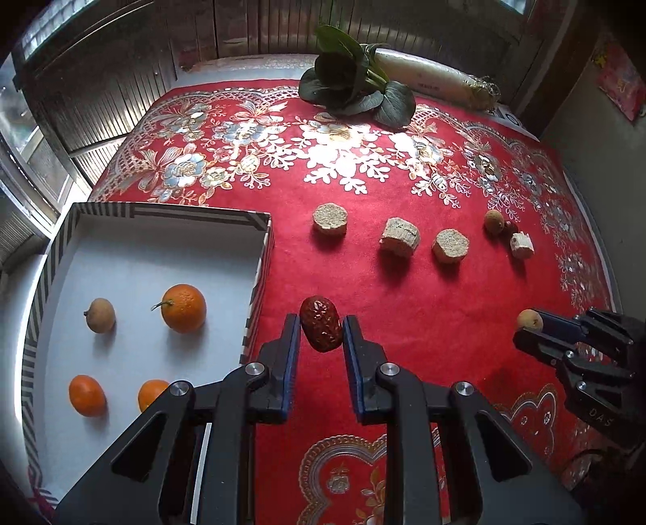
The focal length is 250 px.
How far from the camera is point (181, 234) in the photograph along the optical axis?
18.1 centimetres

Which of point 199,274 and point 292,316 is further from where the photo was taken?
point 199,274

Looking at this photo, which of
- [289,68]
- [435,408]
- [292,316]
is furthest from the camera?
[289,68]

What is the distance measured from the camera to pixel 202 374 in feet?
0.47

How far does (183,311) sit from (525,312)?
0.24 metres

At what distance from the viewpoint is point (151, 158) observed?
0.22 m

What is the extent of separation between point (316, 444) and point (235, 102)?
1.286 ft

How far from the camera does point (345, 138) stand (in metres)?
0.26

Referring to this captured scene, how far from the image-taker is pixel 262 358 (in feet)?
0.29

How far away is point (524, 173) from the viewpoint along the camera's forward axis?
11.38 inches

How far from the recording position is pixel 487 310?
0.610ft

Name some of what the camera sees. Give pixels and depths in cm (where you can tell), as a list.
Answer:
- dark red jujube [321, 328]: 11.5 cm
- brown longan [100, 315]
- striped box [258, 258]
- cloth [404, 306]: 18.2 cm
- long white radish [431, 77]: 30.5 cm

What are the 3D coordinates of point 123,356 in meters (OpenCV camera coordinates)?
(-0.153, 0.072, 0.139)

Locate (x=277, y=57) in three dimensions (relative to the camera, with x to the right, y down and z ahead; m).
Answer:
(-0.088, -0.426, 0.377)

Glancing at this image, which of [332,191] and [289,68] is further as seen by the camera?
[289,68]

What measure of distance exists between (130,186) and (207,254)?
14.7 centimetres

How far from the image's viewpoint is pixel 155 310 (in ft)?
0.52

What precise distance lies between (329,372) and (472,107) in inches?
19.99
